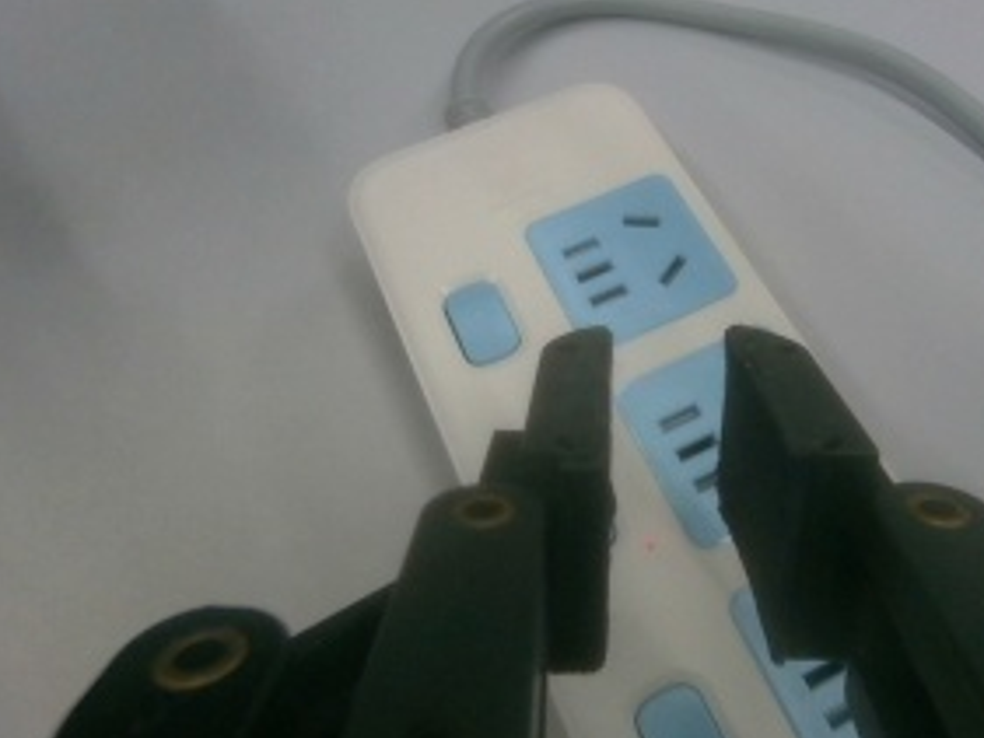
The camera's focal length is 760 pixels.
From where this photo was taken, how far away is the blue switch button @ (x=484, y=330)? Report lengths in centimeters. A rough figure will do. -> 15
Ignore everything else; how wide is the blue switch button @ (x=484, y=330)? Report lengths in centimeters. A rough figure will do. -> 1
